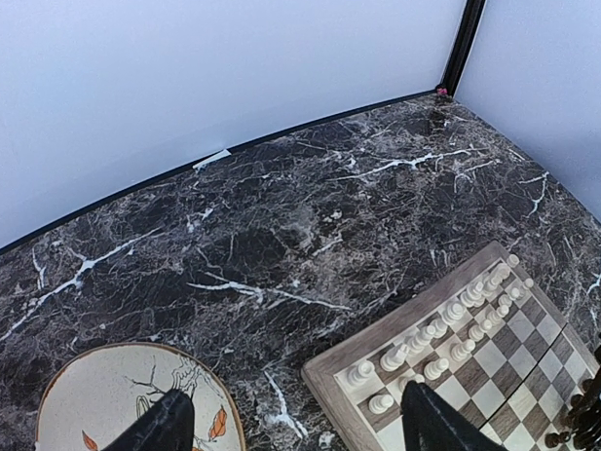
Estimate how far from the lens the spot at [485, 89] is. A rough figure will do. 65 centimeters.
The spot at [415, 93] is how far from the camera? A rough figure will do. 68 centimeters.
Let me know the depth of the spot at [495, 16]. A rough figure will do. 54 centimeters.
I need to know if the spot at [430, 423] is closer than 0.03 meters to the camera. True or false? False.
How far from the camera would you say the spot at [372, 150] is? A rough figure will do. 50 centimeters.
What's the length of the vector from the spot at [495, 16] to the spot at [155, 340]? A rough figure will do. 83 centimeters.
